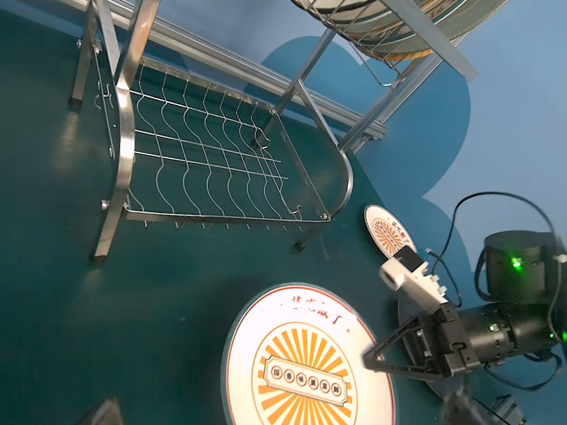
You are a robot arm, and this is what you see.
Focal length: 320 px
Can you tell me whether pixel (485, 182) or pixel (519, 335) is closer to the camera?
Pixel (519, 335).
How far is it from pixel (117, 347) over to pixel (476, 320)?
36.0 cm.
Which one is more distant from the lens: pixel (476, 320) or pixel (104, 212)?
Pixel (476, 320).
